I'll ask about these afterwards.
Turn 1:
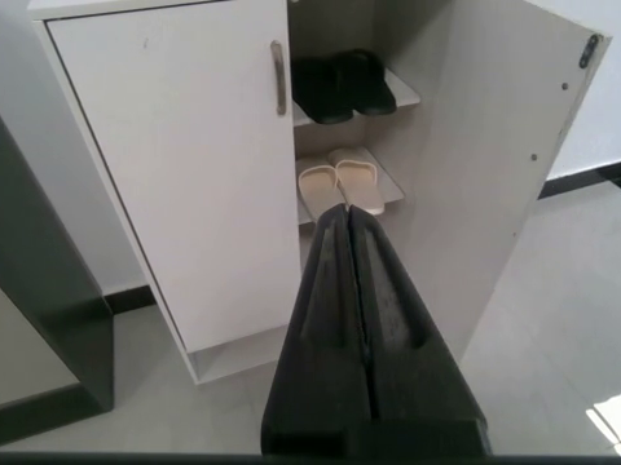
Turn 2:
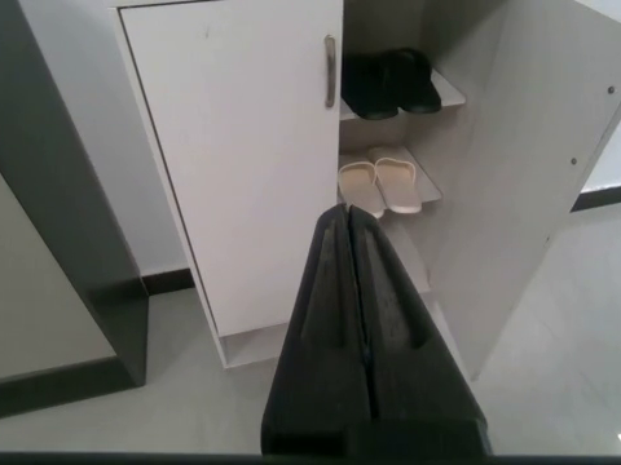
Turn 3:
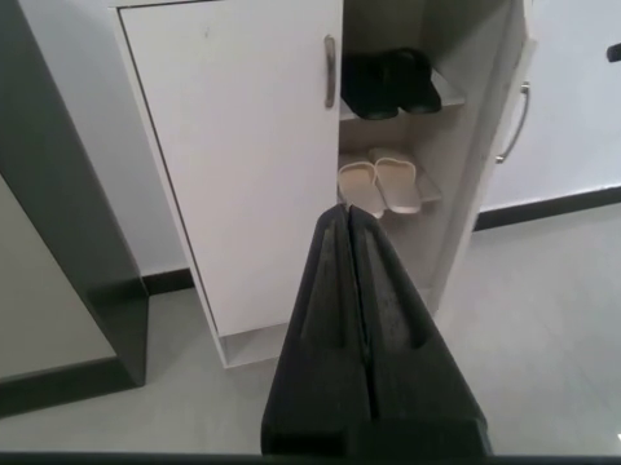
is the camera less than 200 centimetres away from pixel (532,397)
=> Yes
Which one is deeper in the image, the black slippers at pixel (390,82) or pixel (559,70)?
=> pixel (559,70)
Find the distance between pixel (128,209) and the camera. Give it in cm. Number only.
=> 107.4
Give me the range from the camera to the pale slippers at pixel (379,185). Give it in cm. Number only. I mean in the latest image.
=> 97.9
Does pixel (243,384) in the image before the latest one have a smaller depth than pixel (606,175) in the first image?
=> Yes
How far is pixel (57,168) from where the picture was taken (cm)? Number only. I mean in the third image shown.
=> 78.1
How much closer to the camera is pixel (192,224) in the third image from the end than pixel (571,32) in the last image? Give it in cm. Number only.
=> 33.9
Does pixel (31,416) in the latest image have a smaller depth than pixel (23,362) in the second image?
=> No
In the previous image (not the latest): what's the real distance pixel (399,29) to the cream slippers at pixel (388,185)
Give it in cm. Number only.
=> 33.6
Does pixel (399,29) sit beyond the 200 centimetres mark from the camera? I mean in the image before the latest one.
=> No
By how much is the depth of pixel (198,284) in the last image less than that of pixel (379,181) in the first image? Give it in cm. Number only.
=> 16.6
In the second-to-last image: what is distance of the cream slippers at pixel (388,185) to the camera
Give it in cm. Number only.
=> 97.5
